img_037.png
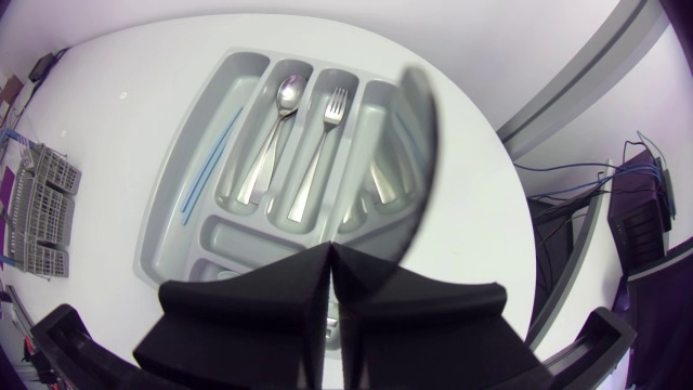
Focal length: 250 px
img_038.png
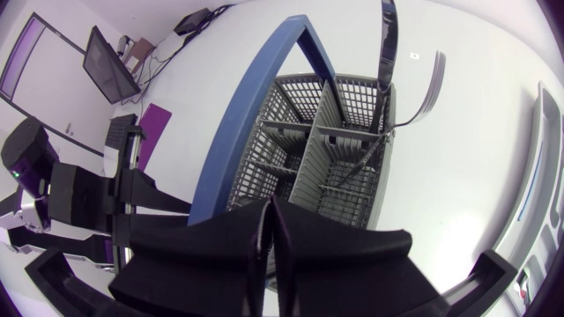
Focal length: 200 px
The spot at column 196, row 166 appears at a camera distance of 423 mm.
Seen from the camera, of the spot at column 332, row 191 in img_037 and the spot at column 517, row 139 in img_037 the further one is the spot at column 517, row 139 in img_037.
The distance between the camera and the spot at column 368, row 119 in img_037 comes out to 350 mm.
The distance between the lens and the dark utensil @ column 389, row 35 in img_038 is 125 mm.
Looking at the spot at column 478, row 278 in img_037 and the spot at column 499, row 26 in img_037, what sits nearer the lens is the spot at column 478, row 278 in img_037.
